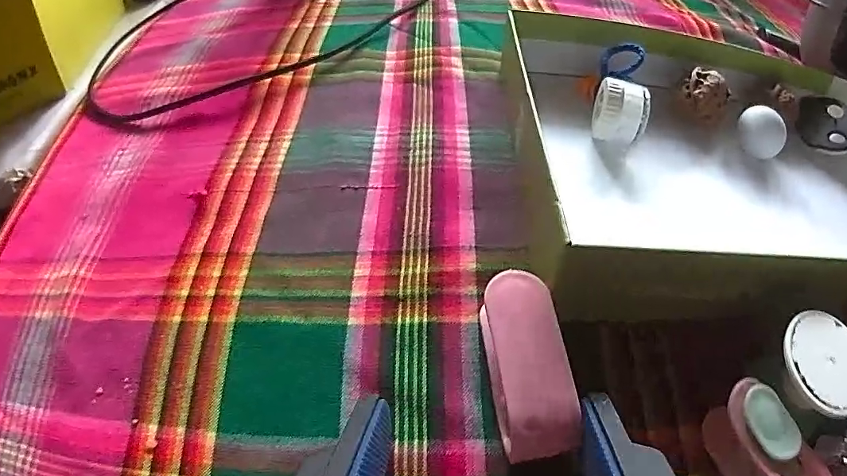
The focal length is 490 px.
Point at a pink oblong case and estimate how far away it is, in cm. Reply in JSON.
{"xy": [531, 369], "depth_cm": 11.6}
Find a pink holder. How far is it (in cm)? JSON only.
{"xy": [770, 457], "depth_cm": 10.7}
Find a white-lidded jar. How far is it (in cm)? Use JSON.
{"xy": [827, 363], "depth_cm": 11.2}
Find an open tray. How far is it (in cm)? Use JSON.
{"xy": [762, 258], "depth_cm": 12.3}
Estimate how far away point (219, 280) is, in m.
0.147
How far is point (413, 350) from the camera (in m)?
0.140
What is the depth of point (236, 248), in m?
0.155
